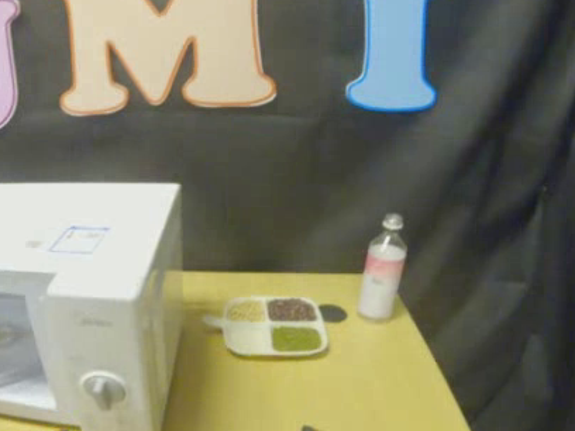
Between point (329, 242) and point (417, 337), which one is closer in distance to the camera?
point (417, 337)

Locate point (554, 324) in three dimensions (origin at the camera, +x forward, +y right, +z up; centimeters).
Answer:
(77.0, 55.6, -22.5)

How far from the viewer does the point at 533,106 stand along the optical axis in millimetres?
738

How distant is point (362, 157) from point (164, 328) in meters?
0.482

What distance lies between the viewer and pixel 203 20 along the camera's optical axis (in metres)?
0.648

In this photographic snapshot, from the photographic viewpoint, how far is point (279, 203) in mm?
789

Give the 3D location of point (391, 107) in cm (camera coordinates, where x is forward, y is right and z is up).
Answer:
(73.7, 18.3, 20.7)

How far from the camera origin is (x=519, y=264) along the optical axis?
0.851m

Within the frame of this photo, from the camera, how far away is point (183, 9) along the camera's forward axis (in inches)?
25.03

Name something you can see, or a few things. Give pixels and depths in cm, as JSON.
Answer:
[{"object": "small bottle", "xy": [384, 268], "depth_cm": 67.5}, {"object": "white microwave", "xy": [72, 297], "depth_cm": 32.6}, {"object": "compartment tray", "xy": [278, 327], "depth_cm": 67.0}]

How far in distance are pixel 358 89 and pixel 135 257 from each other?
19.96 inches

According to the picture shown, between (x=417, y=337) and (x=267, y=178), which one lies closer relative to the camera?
(x=417, y=337)

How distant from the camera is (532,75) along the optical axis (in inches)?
28.00

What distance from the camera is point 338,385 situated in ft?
1.853

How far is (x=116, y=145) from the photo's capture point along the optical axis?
712 millimetres

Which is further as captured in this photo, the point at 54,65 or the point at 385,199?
the point at 385,199

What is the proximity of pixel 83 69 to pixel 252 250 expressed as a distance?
469mm

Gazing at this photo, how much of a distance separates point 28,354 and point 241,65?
1.914 ft
